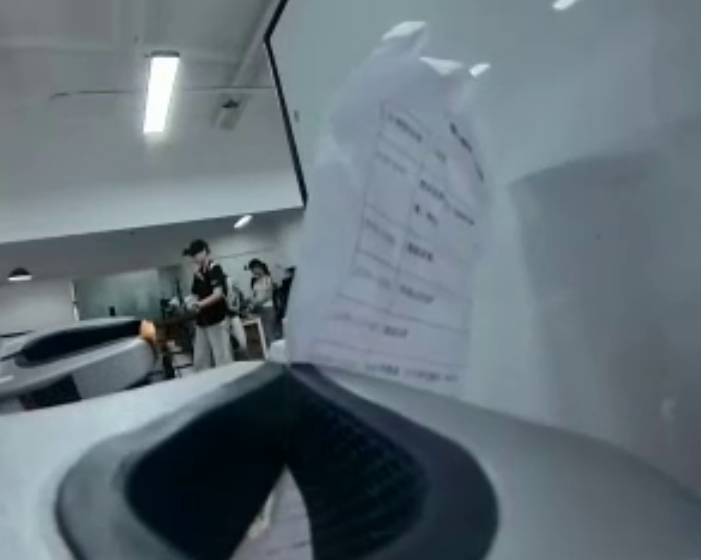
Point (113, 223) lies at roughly 4.017 m from the camera.
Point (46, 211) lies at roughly 3.520 m from the camera.
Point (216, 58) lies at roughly 3.242 m from the camera.
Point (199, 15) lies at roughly 2.549 m from the camera.
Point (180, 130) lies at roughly 4.283 m from the camera.
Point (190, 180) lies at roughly 4.480 m from the camera.
